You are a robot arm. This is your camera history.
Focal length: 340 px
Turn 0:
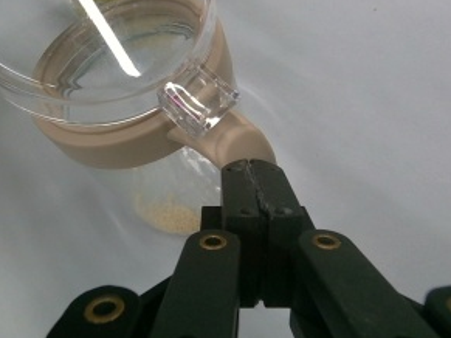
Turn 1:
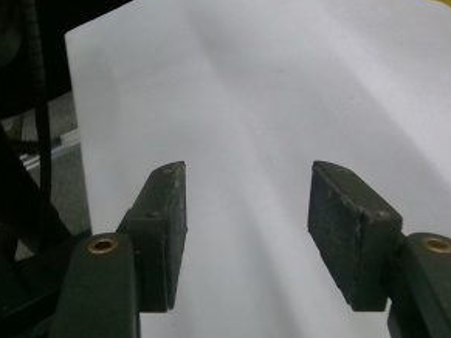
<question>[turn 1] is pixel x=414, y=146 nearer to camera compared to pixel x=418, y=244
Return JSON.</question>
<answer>{"value": false}</answer>
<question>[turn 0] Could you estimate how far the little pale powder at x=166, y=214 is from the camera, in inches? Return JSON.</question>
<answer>{"value_in": 7.8}</answer>
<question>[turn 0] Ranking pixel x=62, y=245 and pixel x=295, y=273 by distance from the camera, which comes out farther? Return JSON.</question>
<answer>{"value": "pixel x=62, y=245"}</answer>
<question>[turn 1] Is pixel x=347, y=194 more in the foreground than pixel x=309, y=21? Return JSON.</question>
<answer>{"value": true}</answer>
